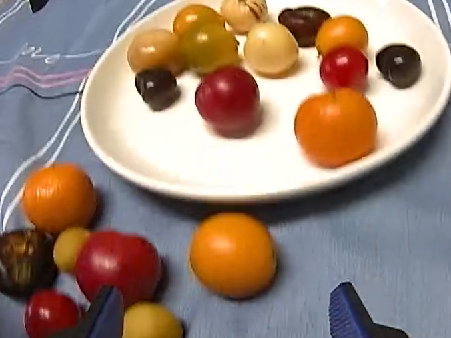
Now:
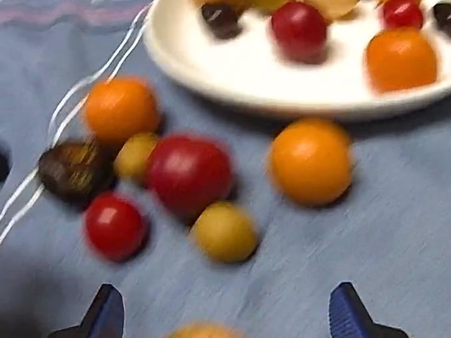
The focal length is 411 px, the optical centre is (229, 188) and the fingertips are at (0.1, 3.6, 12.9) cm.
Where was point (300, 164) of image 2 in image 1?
[219, 260]
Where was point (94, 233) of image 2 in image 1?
[36, 328]
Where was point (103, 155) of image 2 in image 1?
[42, 246]
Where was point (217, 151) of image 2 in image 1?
[143, 245]
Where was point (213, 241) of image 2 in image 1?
out of view
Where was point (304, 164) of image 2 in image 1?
[223, 260]
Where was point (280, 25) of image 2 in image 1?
[206, 98]
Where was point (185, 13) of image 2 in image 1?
[122, 82]
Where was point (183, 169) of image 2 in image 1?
[106, 270]
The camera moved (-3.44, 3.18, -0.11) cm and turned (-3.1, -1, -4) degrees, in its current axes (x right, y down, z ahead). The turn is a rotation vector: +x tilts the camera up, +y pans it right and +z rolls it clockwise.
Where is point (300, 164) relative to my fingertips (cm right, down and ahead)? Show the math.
Match in image 1: (219, 260)
Lens distortion: small
Without the rotation = (219, 260) rotated by (3.1, 1, 4) degrees = (222, 237)
Parallax in x = 222 - 300 = -78 px
Pixels from centre = 222 - 229 = -7 px
Depth = (focal length · move right - pixels from centre · move ahead) / parallax = (411 · (-3.44) - (-7) · (-0.11)) / (-78) = (-1413.84 - 0.77) / (-78) = -1414.61 / (-78) = 18.1 cm
Right of the camera = (x - centre x) · depth / focal length = (300 - 229) · 18.1 / 411 = 3.1 cm
Down from the camera = (y - centre y) · depth / focal length = (164 - 188) · 18.1 / 411 = -1.1 cm
From the fingertips = (right, down, depth) - fingertips = (3.1, -1.1, 18.1) - (0.1, 3.6, 12.9) = (3.0, -4.7, 5.2) cm
Between the fingers? no
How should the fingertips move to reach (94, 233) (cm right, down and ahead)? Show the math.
Match in image 1: (36, 328)
Lens distortion: too large to triangulate
Depth by eye ≈ 18.1 cm
Right of the camera ≈ -6.2 cm
Down from the camera ≈ 2.1 cm
From the fingertips = (right, down, depth) - fingertips = (-6.2, 2.1, 18.1) - (0.1, 3.6, 12.9) = (-6.3, -1.5, 5.2) cm
Between the fingers? no
